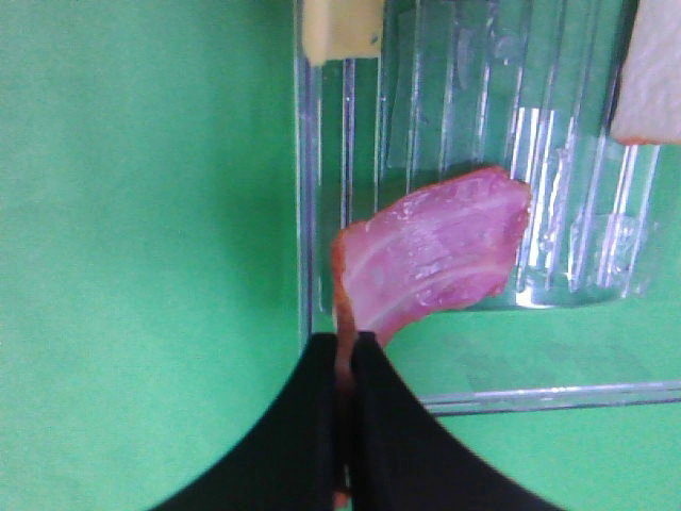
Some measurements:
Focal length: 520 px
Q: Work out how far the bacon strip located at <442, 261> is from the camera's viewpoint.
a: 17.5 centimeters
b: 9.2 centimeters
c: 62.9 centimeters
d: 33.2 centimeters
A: a: 17.5 centimeters
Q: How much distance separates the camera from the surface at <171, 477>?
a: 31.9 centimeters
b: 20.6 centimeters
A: b: 20.6 centimeters
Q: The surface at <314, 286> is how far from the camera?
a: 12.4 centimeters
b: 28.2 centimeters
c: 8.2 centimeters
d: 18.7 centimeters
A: d: 18.7 centimeters
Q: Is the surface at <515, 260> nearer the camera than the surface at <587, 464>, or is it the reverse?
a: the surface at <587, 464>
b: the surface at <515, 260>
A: b: the surface at <515, 260>
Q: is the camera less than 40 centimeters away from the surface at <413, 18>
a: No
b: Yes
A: b: Yes
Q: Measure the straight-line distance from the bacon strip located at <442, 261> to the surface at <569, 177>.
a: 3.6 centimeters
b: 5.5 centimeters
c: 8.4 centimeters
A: b: 5.5 centimeters
